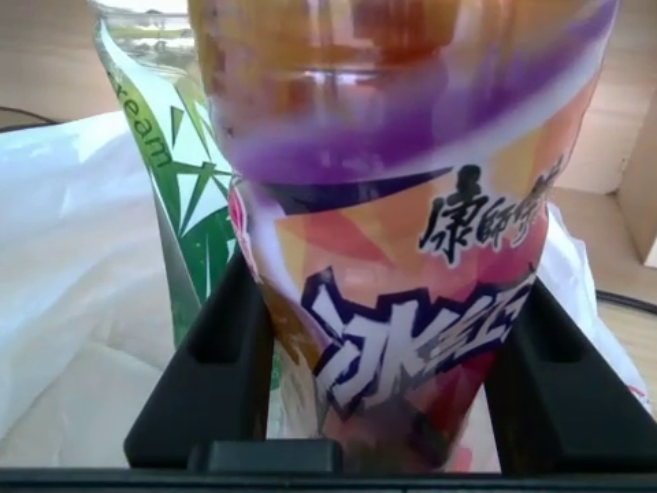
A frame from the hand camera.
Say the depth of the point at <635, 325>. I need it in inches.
8.3 inches.
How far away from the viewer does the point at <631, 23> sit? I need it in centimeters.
26.9 centimeters.
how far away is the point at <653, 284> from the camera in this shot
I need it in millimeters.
236 millimeters.
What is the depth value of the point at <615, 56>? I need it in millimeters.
281 millimeters.
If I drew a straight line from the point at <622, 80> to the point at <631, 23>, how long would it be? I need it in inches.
1.3 inches.
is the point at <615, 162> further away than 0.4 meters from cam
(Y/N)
N.
